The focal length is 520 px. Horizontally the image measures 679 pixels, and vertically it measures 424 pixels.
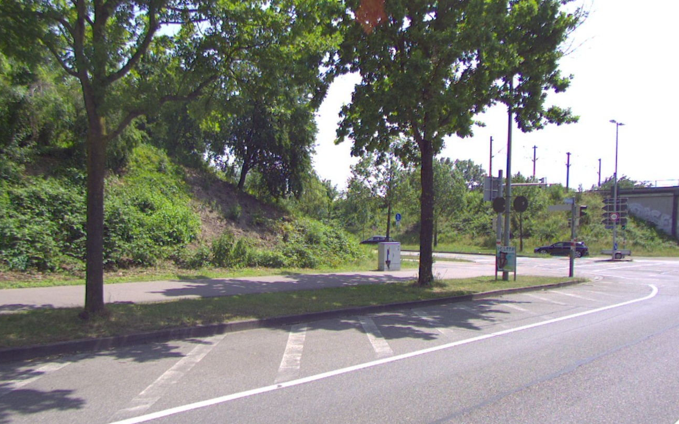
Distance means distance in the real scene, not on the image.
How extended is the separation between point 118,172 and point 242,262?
7.24 metres

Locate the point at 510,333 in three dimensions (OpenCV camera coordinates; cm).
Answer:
(278, 193, 887)

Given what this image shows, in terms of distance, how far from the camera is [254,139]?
24.4 meters

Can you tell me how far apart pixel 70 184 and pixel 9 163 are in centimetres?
202

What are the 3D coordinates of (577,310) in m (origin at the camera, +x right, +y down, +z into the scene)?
(5.16, 2.11, 12.08)

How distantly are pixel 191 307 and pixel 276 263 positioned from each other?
9.56 m

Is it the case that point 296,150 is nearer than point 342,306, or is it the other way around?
point 342,306

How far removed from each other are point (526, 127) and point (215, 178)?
1552 centimetres

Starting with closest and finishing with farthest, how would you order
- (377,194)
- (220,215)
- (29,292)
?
1. (29,292)
2. (220,215)
3. (377,194)

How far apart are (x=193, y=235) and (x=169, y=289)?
6557 millimetres

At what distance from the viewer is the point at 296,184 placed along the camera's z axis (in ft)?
84.5

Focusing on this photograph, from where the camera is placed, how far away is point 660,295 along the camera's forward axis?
1565 cm

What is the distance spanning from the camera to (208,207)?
2182 centimetres

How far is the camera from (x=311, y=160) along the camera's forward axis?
2614 centimetres

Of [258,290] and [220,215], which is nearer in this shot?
[258,290]

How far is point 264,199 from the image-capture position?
27.2m

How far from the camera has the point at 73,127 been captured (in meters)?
17.4

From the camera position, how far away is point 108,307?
823cm

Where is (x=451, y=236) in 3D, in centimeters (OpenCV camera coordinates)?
(1441, 312, 7037)

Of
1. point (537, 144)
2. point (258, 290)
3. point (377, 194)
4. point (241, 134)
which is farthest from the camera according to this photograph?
point (537, 144)

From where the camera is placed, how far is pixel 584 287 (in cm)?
1787

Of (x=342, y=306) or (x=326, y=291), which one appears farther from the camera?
(x=326, y=291)

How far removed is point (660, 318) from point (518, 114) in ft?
20.7
